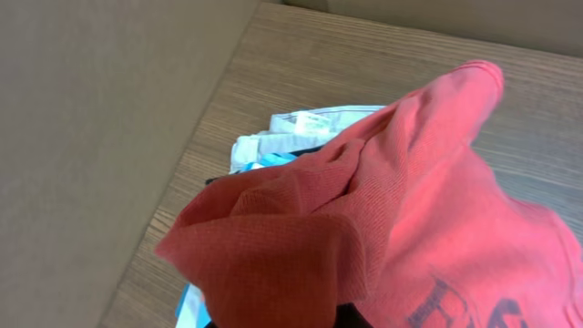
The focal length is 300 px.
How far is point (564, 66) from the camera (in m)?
0.363
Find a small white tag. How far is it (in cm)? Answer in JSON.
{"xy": [312, 124], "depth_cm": 33.2}
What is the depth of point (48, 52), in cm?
24.8
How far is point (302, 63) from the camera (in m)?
0.449
